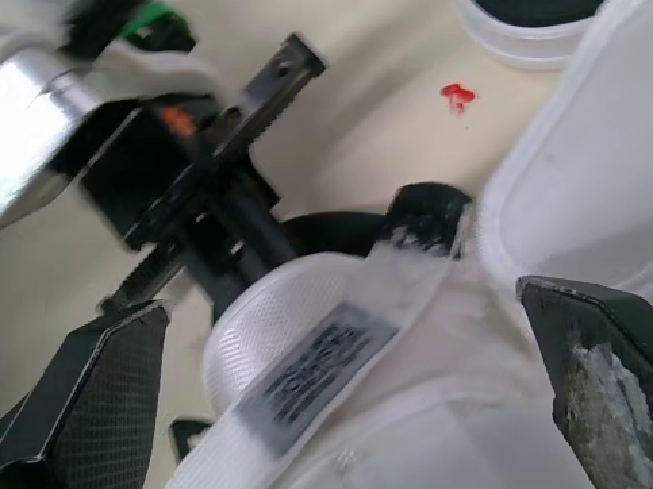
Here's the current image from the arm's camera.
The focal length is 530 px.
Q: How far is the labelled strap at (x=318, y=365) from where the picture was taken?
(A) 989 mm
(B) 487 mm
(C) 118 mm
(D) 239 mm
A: (C) 118 mm
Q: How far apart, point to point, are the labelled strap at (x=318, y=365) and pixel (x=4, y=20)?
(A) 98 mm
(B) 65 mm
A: (A) 98 mm
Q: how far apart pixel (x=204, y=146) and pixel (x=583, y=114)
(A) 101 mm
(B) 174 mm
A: (A) 101 mm
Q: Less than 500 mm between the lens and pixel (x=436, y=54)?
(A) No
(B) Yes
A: (B) Yes
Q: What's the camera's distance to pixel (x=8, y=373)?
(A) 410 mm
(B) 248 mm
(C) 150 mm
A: (B) 248 mm
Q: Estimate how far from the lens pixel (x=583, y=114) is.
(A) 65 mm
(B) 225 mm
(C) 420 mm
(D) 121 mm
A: (D) 121 mm
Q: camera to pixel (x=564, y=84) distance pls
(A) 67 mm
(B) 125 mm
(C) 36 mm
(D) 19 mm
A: (B) 125 mm
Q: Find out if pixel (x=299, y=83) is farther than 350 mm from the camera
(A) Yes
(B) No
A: (B) No
